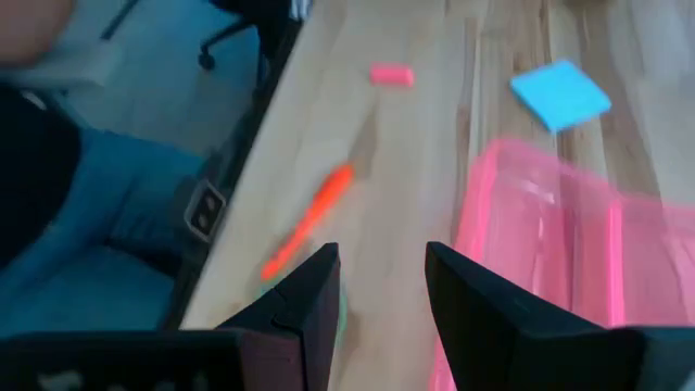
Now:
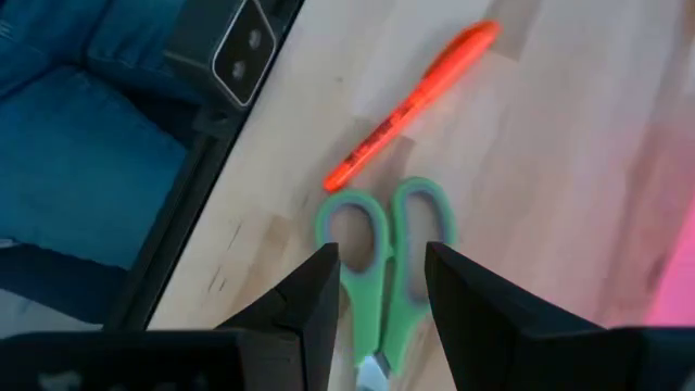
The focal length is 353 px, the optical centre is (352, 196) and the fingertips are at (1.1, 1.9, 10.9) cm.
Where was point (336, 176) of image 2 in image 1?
[267, 269]
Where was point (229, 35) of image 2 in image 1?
[195, 204]
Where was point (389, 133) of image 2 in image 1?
[296, 236]
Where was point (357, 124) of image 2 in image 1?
[278, 236]
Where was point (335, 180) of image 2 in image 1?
[266, 272]
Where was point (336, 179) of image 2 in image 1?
[266, 271]
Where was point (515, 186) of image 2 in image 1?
[378, 254]
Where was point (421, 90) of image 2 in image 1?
[311, 209]
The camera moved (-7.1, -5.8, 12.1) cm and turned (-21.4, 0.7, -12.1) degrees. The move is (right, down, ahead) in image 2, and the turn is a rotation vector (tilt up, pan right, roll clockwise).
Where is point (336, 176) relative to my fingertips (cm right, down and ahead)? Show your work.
Match in image 1: (267, 269)
Lens distortion: small
With the camera's turn undone = (267, 269) rotated by (21.4, -0.7, 12.1) degrees = (263, 116)
Shift in x = 263 - 336 = -73 px
Pixels from centre = 263 - 352 = -89 px
Depth = (focal length · move right - pixels from centre · move ahead) / shift = (353 · (-7.1) - (-89) · 12.1) / (-73) = (-2506.3 - (-1076.9)) / (-73) = -1429.4 / (-73) = 19.6 cm
Right of the camera = (x - centre x) · depth / focal length = (336 - 352) · 19.6 / 353 = -0.9 cm
Down from the camera = (y - centre y) · depth / focal length = (176 - 196) · 19.6 / 353 = -1.1 cm
From the fingertips = (right, down, depth) - fingertips = (-0.9, -1.1, 19.6) - (1.1, 1.9, 10.9) = (-2.0, -3.0, 8.7) cm
If I closed now, would that point be between the fingertips? no
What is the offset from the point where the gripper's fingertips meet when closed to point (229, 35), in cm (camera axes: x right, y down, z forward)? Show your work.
Match in image 1: (195, 204)
Lens distortion: small
With the camera's turn undone = (195, 204) rotated by (21.4, -0.7, 12.1) degrees = (193, 29)
Shift in x = 193 - 229 = -36 px
Pixels from centre = 193 - 352 = -159 px
Depth = (focal length · move right - pixels from centre · move ahead) / shift = (353 · (-7.1) - (-159) · 12.1) / (-36) = (-2506.3 - (-1923.9)) / (-36) = -582.4 / (-36) = 16.2 cm
Right of the camera = (x - centre x) · depth / focal length = (229 - 352) · 16.2 / 353 = -5.6 cm
Down from the camera = (y - centre y) · depth / focal length = (35 - 196) · 16.2 / 353 = -7.4 cm
From the fingertips = (right, down, depth) - fingertips = (-5.6, -7.4, 16.2) - (1.1, 1.9, 10.9) = (-6.7, -9.3, 5.3) cm
If I closed now, would that point be between the fingertips? no
